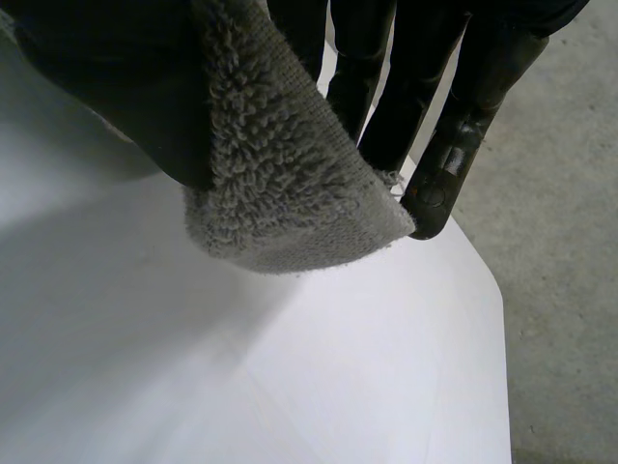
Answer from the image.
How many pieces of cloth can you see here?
There is one piece of cloth.

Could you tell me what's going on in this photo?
A black robotic hand is holding a grey terry cloth over a smooth white surface, with a speckled grey floor visible off to the right.

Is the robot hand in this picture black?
Yes, the robot hand is black.

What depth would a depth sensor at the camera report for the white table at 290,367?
22.0 cm

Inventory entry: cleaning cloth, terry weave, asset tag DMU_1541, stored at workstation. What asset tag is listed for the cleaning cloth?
The asset tag listed is DMU_1541.

